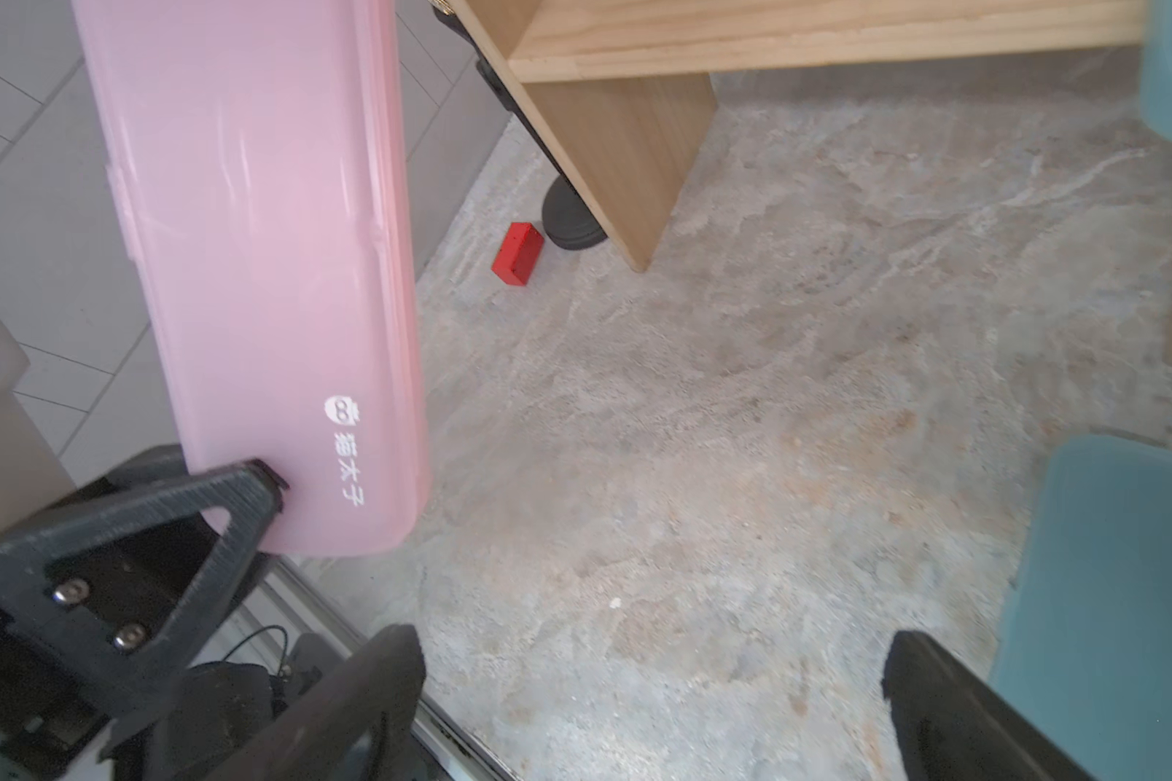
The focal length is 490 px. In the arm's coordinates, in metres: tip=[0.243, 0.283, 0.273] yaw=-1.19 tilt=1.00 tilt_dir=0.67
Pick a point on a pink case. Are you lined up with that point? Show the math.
Pink case: at (232, 5)
Spot straight below the gripper: (824, 645)
Gap right in the image ≈ -0.094 m
Gap up in the image ≈ 0.144 m
Image right, in the arm's axes = (cos(yaw), sin(yaw)) = (cos(-1.19), sin(-1.19)) = (0.372, -0.928)
Image up, in the arm's axes = (-sin(yaw), cos(yaw)) = (0.928, 0.372)
Move = gap right × image right + gap up × image up = -0.094 × (0.372, -0.928) + 0.144 × (0.928, 0.372) = (0.099, 0.141) m
New position = tip + move = (0.243, 0.283) + (0.099, 0.141) = (0.342, 0.424) m
Distance to move = √(0.099² + 0.141²) = 0.172 m
Lined up (within 0.02 m)? 0.172 ≥ 0.02, so no
